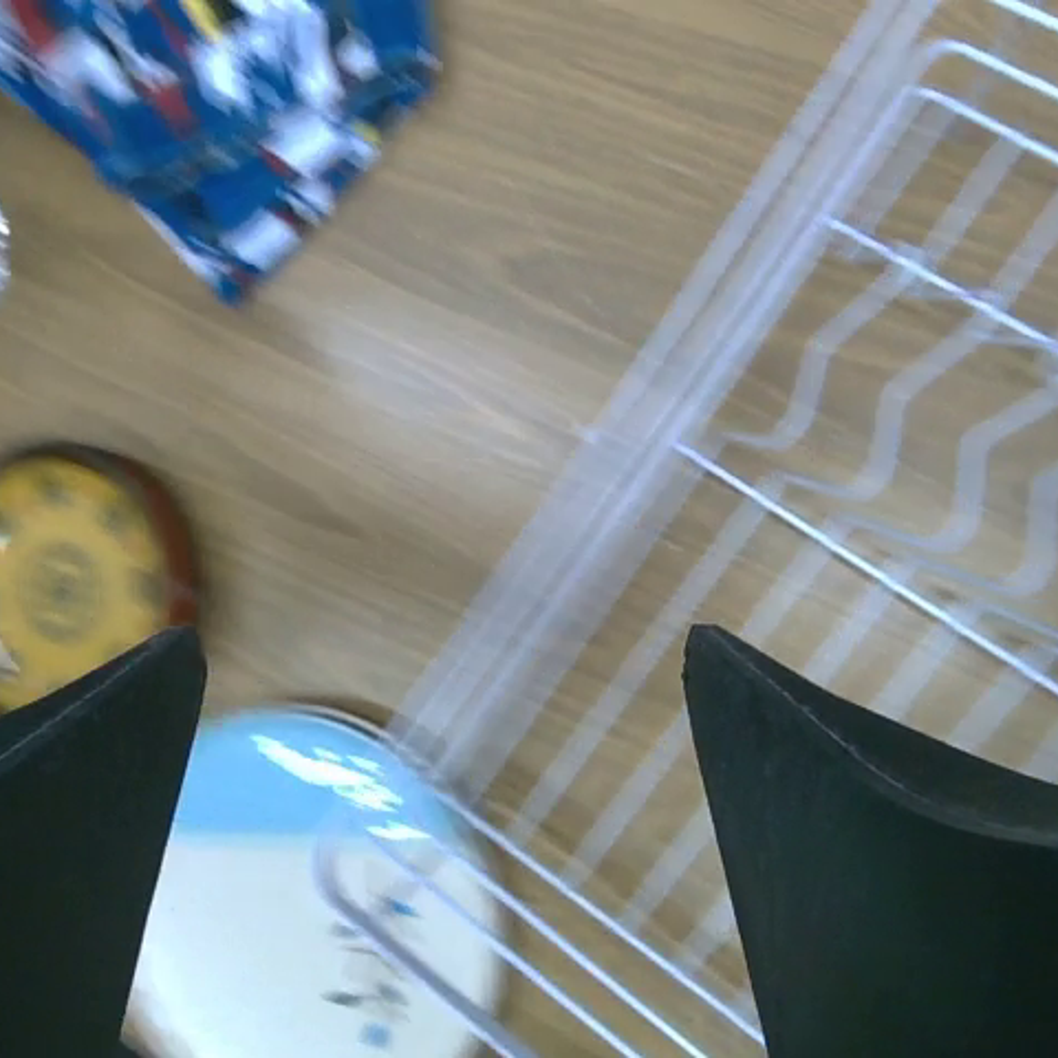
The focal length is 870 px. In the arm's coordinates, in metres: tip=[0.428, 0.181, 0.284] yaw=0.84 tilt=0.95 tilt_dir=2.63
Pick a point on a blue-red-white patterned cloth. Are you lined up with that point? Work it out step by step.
Blue-red-white patterned cloth: at (232, 115)
Going straight down, the gripper lands at: (624, 599)
Error right in the image: about -0.182 m
Error up in the image: about 0.239 m
Image right, in the arm's axes = (cos(yaw), sin(yaw)) = (cos(0.84), sin(0.84)) = (0.667, 0.745)
Image up, in the arm's axes = (-sin(yaw), cos(yaw)) = (-0.745, 0.667)
Move = error right * image right + error up * image up = -0.182 * (0.667, 0.745) + 0.239 * (-0.745, 0.667) = (-0.299, 0.024) m
Goal = tip + move = (0.428, 0.181) + (-0.299, 0.024) = (0.129, 0.205) m
Distance to move = sqrt((-0.299)^2 + 0.024^2) = 0.300 m
Lined up (within 0.02 m)? 0.300 >= 0.02, so no
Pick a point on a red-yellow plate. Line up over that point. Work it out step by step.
Red-yellow plate: at (60, 563)
Going straight down, the gripper lands at: (624, 599)
Error right in the image: about -0.291 m
Error up in the image: about 0.019 m
Image right, in the arm's axes = (cos(yaw), sin(yaw)) = (cos(0.84), sin(0.84)) = (0.667, 0.745)
Image up, in the arm's axes = (-sin(yaw), cos(yaw)) = (-0.745, 0.667)
Move = error right * image right + error up * image up = -0.291 * (0.667, 0.745) + 0.019 * (-0.745, 0.667) = (-0.208, -0.204) m
Goal = tip + move = (0.428, 0.181) + (-0.208, -0.204) = (0.220, -0.023) m
Distance to move = sqrt((-0.208)^2 + (-0.204)^2) = 0.291 m
Lined up to begin with (within 0.02 m)? 0.291 >= 0.02, so no
